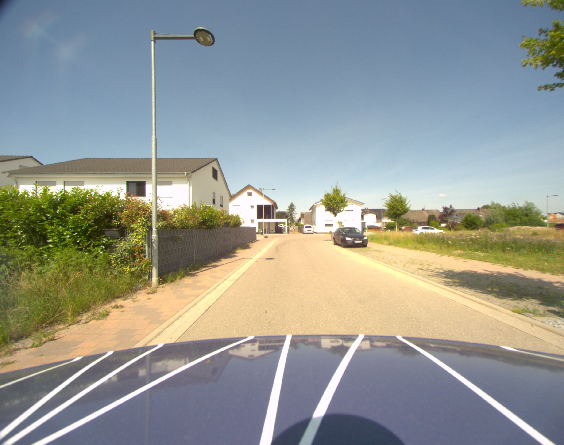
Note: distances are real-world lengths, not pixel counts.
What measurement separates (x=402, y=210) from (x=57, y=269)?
32690mm

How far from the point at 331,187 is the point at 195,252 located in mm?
16282

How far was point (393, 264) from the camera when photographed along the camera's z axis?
27.9 ft

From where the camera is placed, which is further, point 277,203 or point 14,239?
point 277,203

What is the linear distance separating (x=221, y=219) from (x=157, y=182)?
10989 mm

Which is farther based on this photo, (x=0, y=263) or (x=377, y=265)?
(x=377, y=265)

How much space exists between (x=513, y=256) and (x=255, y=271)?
11.7m

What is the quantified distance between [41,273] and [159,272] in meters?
2.18

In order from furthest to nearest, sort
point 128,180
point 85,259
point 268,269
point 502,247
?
1. point 128,180
2. point 502,247
3. point 268,269
4. point 85,259

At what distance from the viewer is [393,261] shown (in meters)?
9.36

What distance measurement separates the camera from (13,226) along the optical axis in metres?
5.13

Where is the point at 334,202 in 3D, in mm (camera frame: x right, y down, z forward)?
(5141, -1889, 20620)

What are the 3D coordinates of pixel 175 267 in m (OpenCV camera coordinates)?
(-3.38, 1.45, 6.91)

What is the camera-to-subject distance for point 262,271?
26.0 ft

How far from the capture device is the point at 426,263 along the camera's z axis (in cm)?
840

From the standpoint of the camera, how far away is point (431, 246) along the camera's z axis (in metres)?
13.8

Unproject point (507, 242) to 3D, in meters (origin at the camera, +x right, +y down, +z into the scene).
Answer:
(10.90, 0.97, 9.87)

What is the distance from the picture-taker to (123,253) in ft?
17.9

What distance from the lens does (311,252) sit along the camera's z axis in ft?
44.9

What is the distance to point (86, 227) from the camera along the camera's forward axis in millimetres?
5367

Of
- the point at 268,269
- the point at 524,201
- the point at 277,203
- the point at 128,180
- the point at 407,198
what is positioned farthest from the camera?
the point at 524,201

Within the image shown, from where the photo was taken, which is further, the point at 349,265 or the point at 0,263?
the point at 349,265

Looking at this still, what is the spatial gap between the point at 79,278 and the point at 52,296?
0.72 m
